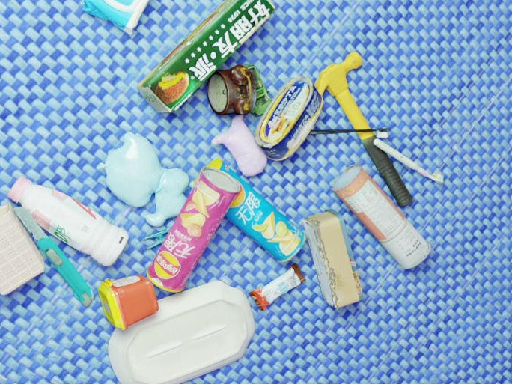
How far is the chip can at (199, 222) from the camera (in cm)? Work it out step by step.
Edge pixels: (225, 173), (159, 287)
Physical size across the line of sight: about 21.8 cm
Apparent size = sqrt((225 - 159)^2 + (287 - 173)^2) = 132 px
Focal length: about 690 px
Distance from the camera = focal length * physical size / apparent size = 690 * 21.8 / 132 = 114.0 cm
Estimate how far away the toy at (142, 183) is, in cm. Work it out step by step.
Edge pixels: (109, 151), (179, 212)
Physical size across the line of sight: about 15.5 cm
Apparent size = sqrt((179 - 109)^2 + (212 - 151)^2) = 93 px
Distance from the camera = focal length * physical size / apparent size = 690 * 15.5 / 93 = 115.0 cm
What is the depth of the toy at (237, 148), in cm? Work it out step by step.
Edge pixels: (219, 133), (261, 172)
Physical size across the line of sight: about 9.9 cm
Apparent size = sqrt((261 - 219)^2 + (172 - 133)^2) = 57 px
Distance from the camera = focal length * physical size / apparent size = 690 * 9.9 / 57 = 119.8 cm
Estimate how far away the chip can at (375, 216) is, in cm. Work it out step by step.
Edge pixels: (342, 173), (422, 262)
Physical size across the line of sight: about 22.3 cm
Apparent size = sqrt((422 - 342)^2 + (262 - 173)^2) = 120 px
Distance from the camera = focal length * physical size / apparent size = 690 * 22.3 / 120 = 128.2 cm
